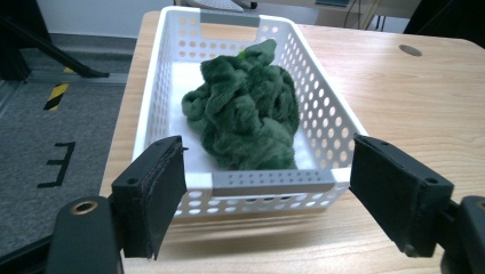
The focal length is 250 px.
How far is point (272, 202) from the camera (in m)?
0.205
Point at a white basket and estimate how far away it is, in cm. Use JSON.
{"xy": [227, 192], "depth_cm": 15.2}
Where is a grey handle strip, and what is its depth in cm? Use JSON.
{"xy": [211, 16], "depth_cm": 32.1}
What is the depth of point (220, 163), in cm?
22.6
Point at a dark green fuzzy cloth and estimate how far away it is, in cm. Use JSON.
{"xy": [239, 110], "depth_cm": 19.2}
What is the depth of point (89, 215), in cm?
6.0
